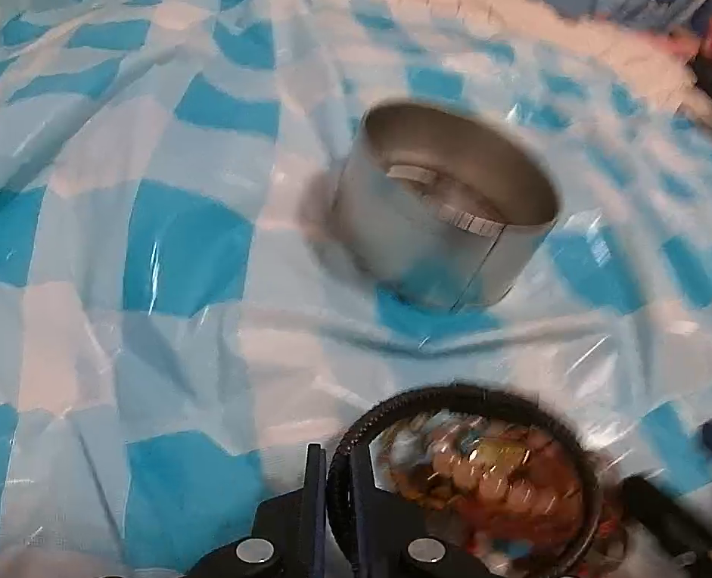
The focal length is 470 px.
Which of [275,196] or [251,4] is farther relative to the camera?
[251,4]

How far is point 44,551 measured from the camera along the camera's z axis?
0.087 metres

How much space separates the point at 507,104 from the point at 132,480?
16.37 inches

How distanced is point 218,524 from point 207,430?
33 millimetres

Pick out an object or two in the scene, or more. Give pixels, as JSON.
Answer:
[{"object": "black braided bracelet", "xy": [486, 395]}]

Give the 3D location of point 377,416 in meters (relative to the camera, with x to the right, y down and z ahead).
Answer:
(0.007, 0.039, 0.140)

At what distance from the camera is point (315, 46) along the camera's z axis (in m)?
0.304

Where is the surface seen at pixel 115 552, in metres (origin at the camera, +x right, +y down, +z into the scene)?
(-0.063, 0.067, 0.095)

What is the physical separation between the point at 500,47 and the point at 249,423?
0.495m

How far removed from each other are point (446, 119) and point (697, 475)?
21.9 centimetres

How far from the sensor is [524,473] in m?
0.137

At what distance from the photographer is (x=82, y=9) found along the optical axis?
1.169ft

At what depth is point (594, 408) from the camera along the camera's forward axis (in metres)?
0.185

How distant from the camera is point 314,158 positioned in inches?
9.56

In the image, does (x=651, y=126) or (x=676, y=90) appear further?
(x=676, y=90)

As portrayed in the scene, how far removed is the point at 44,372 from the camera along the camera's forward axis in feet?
0.427

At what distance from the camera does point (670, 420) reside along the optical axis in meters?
0.194

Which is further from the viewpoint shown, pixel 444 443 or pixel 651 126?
pixel 651 126
